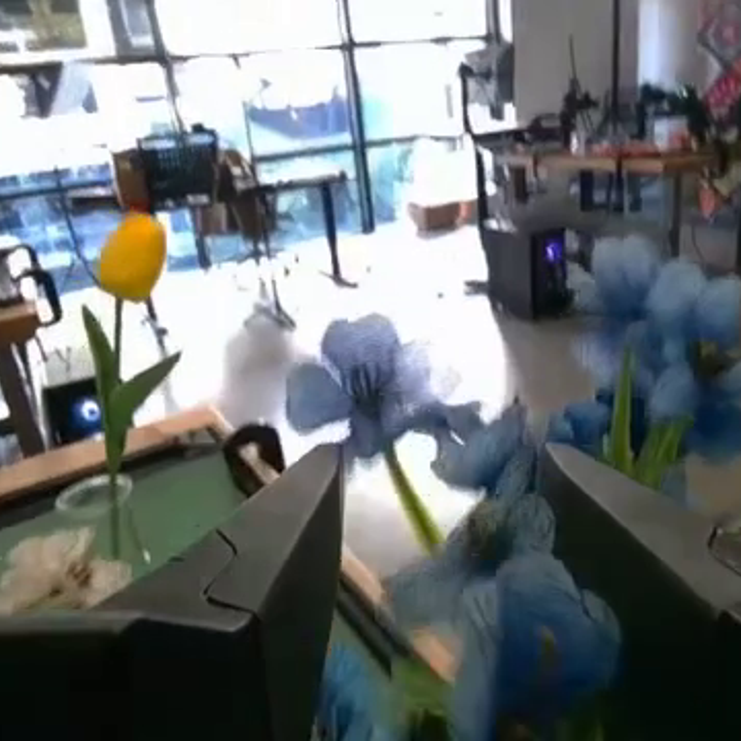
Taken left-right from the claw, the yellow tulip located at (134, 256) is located 0.14 meters left.
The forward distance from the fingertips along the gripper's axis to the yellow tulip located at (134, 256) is 0.24 meters.
